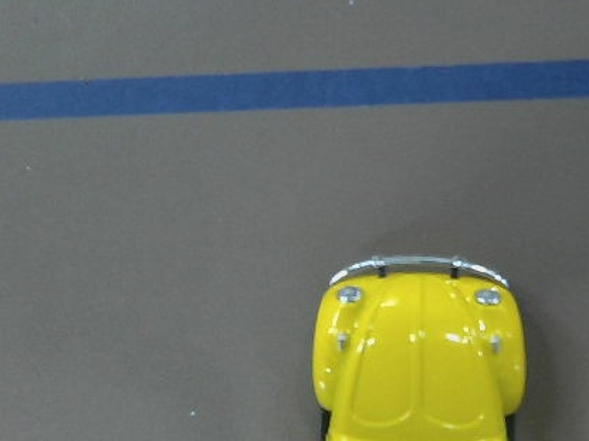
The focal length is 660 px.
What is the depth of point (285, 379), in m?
0.167
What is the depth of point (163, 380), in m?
0.167
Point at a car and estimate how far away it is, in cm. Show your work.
Position in the image: (417, 339)
Opposite edges: (314, 382), (524, 382)
Apparent size = 524 − 314 = 210 px
Physical size ≈ 4.7 cm
Distance = focal length × physical size / apparent size = 660 × 4.7 / 210 = 14.8 cm
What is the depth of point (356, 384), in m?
0.141
